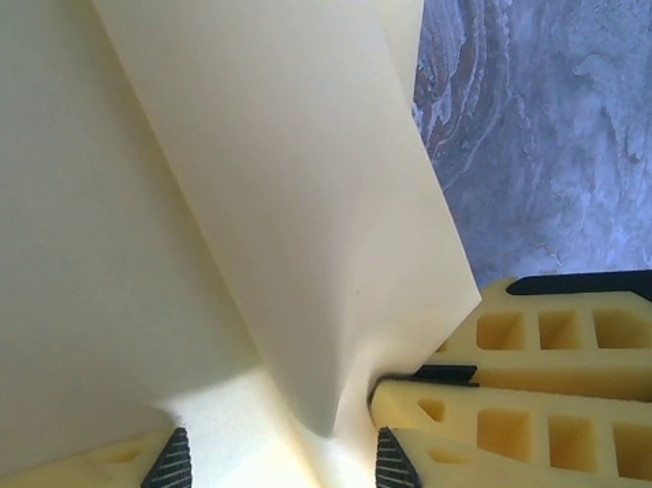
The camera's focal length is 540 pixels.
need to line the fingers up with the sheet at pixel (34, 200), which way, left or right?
left
